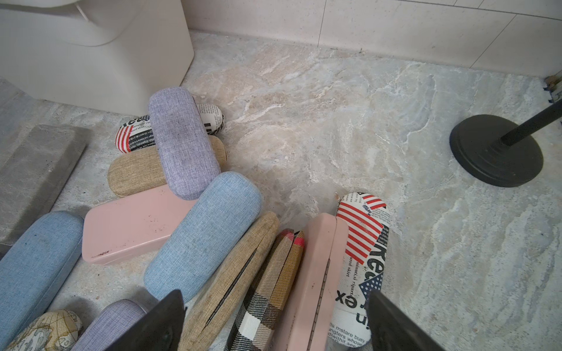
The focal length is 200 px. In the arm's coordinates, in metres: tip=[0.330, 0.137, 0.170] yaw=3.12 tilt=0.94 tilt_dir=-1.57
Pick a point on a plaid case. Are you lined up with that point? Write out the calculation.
Plaid case: at (267, 289)
Where the gripper would land, going straight down: (276, 297)
Offset right in the picture ≈ -0.008 m
Offset up in the picture ≈ 0.006 m
Picture right, in the arm's axes = (cos(yaw), sin(yaw)) = (cos(3.12), sin(3.12)) = (-1.000, 0.022)
Picture up, in the arm's axes = (-sin(yaw), cos(yaw)) = (-0.022, -1.000)
Move = offset right × picture right + offset up × picture up = -0.008 × (-1.000, 0.022) + 0.006 × (-0.022, -1.000) = (0.008, -0.006) m
Target = tip + move = (0.330, 0.137) + (0.008, -0.006) = (0.338, 0.131) m
Distance to move = √(0.008² + (-0.006)²) = 0.010 m
Lined up (within 0.02 m)? 0.010 < 0.02, so yes
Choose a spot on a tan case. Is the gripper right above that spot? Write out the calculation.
Tan case: at (231, 273)
Where the gripper would land, going straight down: (276, 297)
Offset right in the picture ≈ -0.043 m
Offset up in the picture ≈ 0.018 m
Picture right, in the arm's axes = (cos(yaw), sin(yaw)) = (cos(3.12), sin(3.12)) = (-1.000, 0.022)
Picture up, in the arm's axes = (-sin(yaw), cos(yaw)) = (-0.022, -1.000)
Move = offset right × picture right + offset up × picture up = -0.043 × (-1.000, 0.022) + 0.018 × (-0.022, -1.000) = (0.043, -0.019) m
Target = tip + move = (0.330, 0.137) + (0.043, -0.019) = (0.373, 0.118) m
Distance to move = √(0.043² + (-0.019)²) = 0.047 m
Lined up (within 0.02 m)? 0.047 ≥ 0.02, so no
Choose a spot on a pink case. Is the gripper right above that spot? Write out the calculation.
Pink case: at (316, 273)
Where the gripper would land, going straight down: (276, 297)
Offset right in the picture ≈ 0.037 m
Offset up in the picture ≈ 0.018 m
Picture right, in the arm's axes = (cos(yaw), sin(yaw)) = (cos(3.12), sin(3.12)) = (-1.000, 0.022)
Picture up, in the arm's axes = (-sin(yaw), cos(yaw)) = (-0.022, -1.000)
Move = offset right × picture right + offset up × picture up = 0.037 × (-1.000, 0.022) + 0.018 × (-0.022, -1.000) = (-0.037, -0.017) m
Target = tip + move = (0.330, 0.137) + (-0.037, -0.017) = (0.293, 0.120) m
Distance to move = √((-0.037)² + (-0.017)²) = 0.041 m
Lined up (within 0.02 m)? 0.041 ≥ 0.02, so no
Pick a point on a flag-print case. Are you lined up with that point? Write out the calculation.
Flag-print case: at (361, 243)
Where the gripper would land, going straight down: (276, 297)
Offset right in the picture ≈ 0.097 m
Offset up in the picture ≈ 0.051 m
Picture right, in the arm's axes = (cos(yaw), sin(yaw)) = (cos(3.12), sin(3.12)) = (-1.000, 0.022)
Picture up, in the arm's axes = (-sin(yaw), cos(yaw)) = (-0.022, -1.000)
Move = offset right × picture right + offset up × picture up = 0.097 × (-1.000, 0.022) + 0.051 × (-0.022, -1.000) = (-0.098, -0.049) m
Target = tip + move = (0.330, 0.137) + (-0.098, -0.049) = (0.232, 0.088) m
Distance to move = √((-0.098)² + (-0.049)²) = 0.110 m
Lined up (within 0.02 m)? 0.110 ≥ 0.02, so no
